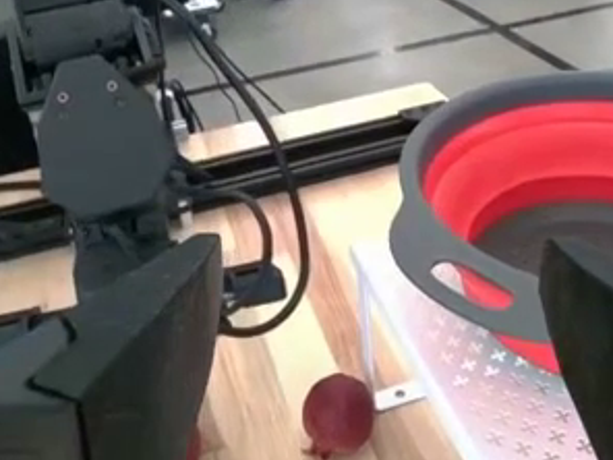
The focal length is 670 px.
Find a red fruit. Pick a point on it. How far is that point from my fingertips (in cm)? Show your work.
Where the fingertips would meet: pixel (383, 259), depth ~ 10.9 cm
Red fruit: pixel (340, 400), depth ~ 42.6 cm
Ahead = object depth - fingertip depth = 42.6 - 10.9 = 31.7 cm
Right of the fingertips ~ 0.3 cm
Down from the fingertips ~ 14.4 cm
Straight-line distance = sqrt(ahead**2 + right**2 + down**2) = sqrt(31.7**2 + 0.3**2 + 14.4**2) = 34.8 cm
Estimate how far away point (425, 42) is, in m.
3.30
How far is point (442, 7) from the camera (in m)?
3.70
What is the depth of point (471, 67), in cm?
298.0
